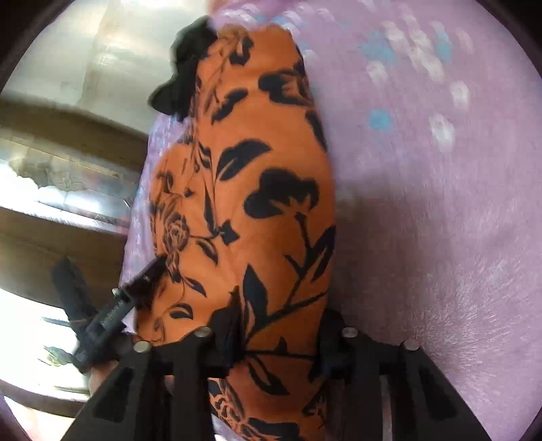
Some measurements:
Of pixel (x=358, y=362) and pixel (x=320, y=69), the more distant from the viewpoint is pixel (x=320, y=69).
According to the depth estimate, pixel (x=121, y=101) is 0.707 m from the camera.
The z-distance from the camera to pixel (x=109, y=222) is 0.854 m.
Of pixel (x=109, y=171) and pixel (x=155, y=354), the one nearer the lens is pixel (x=155, y=354).
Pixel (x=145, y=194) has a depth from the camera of 0.522 m.
